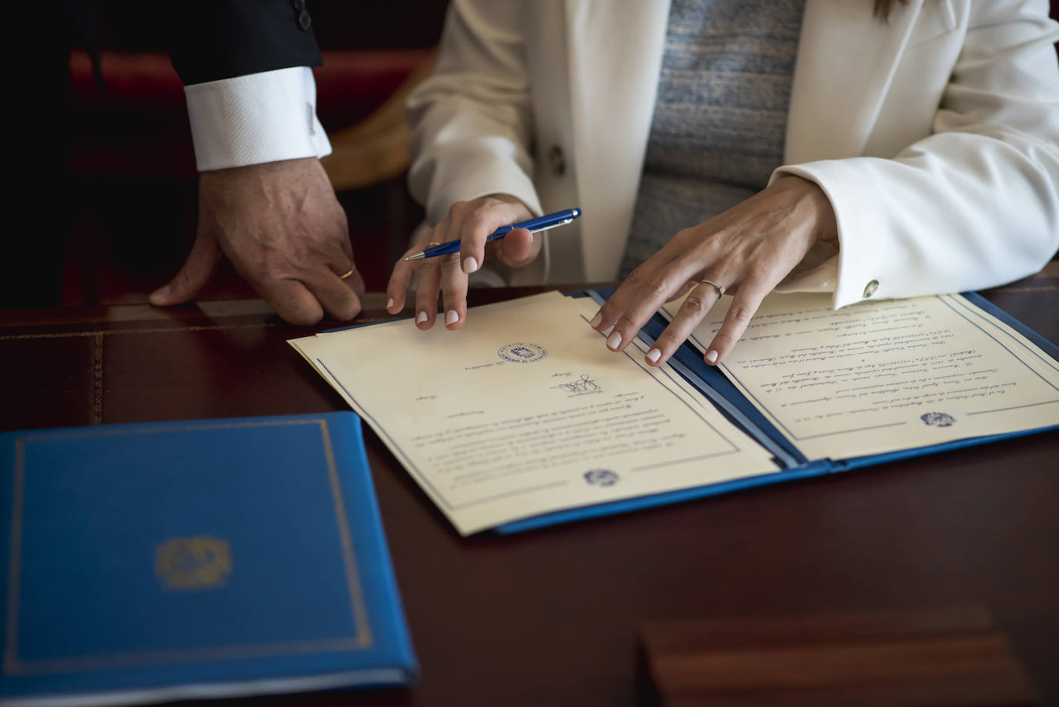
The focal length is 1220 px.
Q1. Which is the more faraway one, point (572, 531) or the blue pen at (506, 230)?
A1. blue pen at (506, 230)

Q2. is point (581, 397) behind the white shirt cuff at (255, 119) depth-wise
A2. no

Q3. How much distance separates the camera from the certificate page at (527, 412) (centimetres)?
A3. 76.2

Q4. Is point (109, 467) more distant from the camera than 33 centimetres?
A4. yes

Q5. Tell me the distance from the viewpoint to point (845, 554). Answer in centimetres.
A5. 66.6

